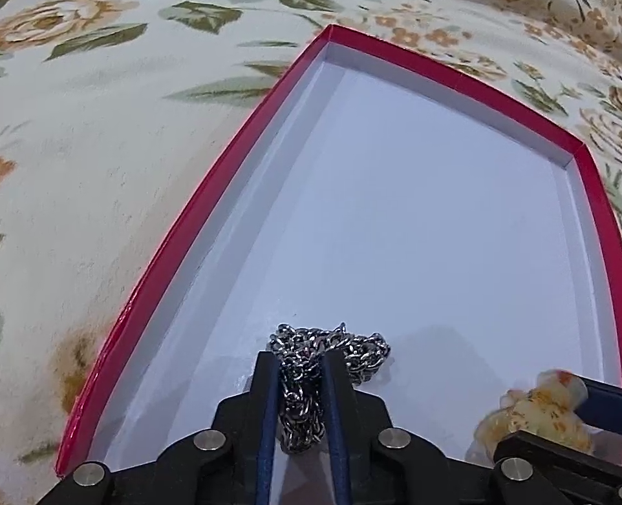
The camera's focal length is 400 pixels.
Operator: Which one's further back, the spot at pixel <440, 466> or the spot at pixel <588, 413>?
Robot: Looks like the spot at pixel <588, 413>.
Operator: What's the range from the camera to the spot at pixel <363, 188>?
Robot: 195mm, roughly.
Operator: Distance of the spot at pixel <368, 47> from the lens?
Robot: It's about 250mm away.
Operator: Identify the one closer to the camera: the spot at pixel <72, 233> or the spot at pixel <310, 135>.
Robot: Closer: the spot at pixel <72, 233>
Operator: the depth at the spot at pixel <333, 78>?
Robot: 250mm.
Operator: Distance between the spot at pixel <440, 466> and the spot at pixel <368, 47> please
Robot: It comes to 260mm.
